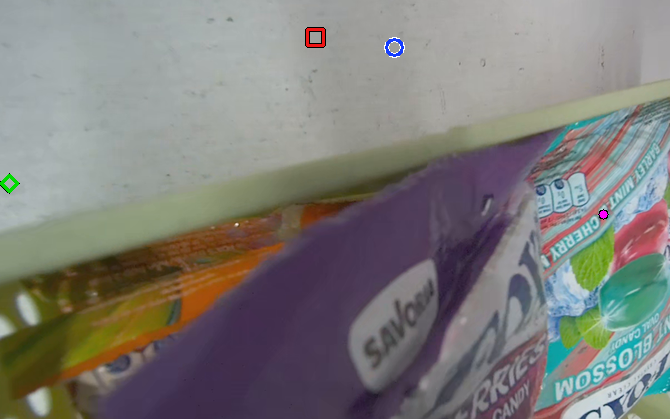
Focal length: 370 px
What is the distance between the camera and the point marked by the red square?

0.146 m.

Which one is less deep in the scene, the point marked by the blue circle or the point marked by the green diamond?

The point marked by the green diamond.

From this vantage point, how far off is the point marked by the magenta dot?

0.140 m.

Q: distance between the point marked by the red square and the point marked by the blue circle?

0.036 m.

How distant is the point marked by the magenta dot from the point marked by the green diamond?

0.197 m.

